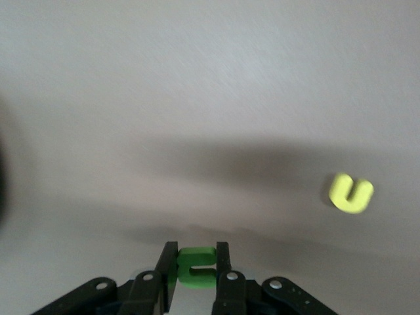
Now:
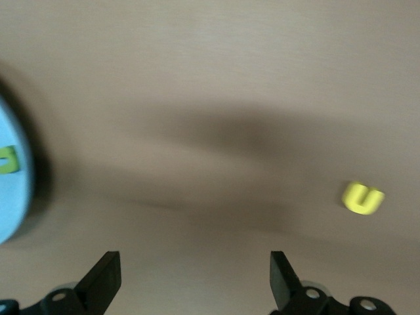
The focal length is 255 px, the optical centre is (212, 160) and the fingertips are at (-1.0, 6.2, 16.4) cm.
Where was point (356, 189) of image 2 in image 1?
[341, 182]
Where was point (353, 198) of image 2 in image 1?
[339, 193]
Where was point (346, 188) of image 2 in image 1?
[331, 182]
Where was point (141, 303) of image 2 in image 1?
out of view
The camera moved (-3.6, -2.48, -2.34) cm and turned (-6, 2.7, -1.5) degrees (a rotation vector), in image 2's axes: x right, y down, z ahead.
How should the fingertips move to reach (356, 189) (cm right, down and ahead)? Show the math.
Same point in image 1: (341, 182)
Lens distortion: small
Corrected for the turn = (341, 182) rotated by (6, -2.7, 1.5) degrees = (325, 158)
Parallax in x = 325 - 356 = -31 px
Pixels from centre = 325 - 212 = 113 px
Depth = (focal length · move right - pixels from centre · move ahead) / parallax = (255 · (-3.6) - 113 · (-2.34)) / (-31) = (-918 - (-264.42)) / (-31) = -653.58 / (-31) = 21.1 cm
Right of the camera ≈ 12.1 cm
Down from the camera ≈ 2.5 cm
From the fingertips = (right, down, depth) - fingertips = (12.1, 2.5, 21.1) - (-1.0, 6.2, 16.4) = (13.1, -3.7, 4.7) cm
Between the fingers? no
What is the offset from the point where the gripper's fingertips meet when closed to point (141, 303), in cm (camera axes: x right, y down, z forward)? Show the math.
Same point in image 1: out of view, so can't triangulate
Estimated depth ≈ 27.6 cm
Right of the camera ≈ -7.7 cm
Down from the camera ≈ 15.7 cm
From the fingertips = (right, down, depth) - fingertips = (-7.7, 15.7, 27.6) - (-1.0, 6.2, 16.4) = (-6.7, 9.5, 11.2) cm
Between the fingers? no
